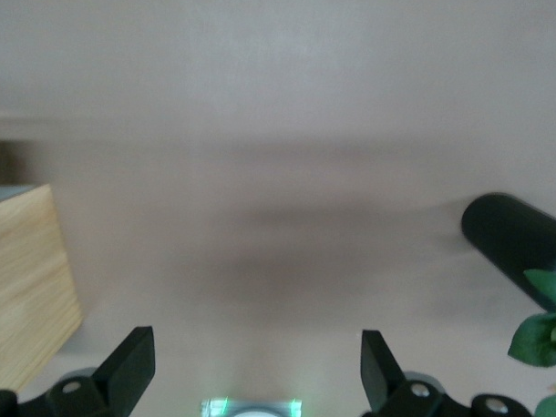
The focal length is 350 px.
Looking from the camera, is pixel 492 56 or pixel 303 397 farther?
pixel 303 397

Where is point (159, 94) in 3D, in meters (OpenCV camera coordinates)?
(-0.165, -0.159, 0.490)

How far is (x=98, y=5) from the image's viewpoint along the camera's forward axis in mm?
455

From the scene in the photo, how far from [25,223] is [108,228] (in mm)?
108

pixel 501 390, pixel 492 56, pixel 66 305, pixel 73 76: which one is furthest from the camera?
pixel 501 390

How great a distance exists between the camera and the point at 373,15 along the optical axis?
1.465 ft

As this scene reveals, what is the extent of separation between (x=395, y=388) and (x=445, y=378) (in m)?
0.647

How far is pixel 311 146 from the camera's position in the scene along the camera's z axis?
0.505 metres

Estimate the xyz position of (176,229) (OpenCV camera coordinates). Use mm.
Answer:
(-160, 34, 558)

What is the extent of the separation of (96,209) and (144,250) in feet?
0.319

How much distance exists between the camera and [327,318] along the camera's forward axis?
1.983 ft

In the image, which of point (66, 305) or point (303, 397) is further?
point (303, 397)

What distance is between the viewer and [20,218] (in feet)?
1.581

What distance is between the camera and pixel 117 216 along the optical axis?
1.818 feet

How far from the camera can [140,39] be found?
467mm

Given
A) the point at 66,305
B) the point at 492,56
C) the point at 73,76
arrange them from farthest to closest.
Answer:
the point at 66,305
the point at 73,76
the point at 492,56

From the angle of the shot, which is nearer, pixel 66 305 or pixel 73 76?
pixel 73 76

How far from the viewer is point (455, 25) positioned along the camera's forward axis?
446 mm

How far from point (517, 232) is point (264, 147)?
13.46 inches

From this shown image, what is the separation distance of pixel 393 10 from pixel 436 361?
57.9 cm

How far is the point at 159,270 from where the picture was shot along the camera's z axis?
585mm

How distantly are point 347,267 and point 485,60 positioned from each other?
35.1 centimetres

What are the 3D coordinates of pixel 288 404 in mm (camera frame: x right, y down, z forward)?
(20, 380, 678)
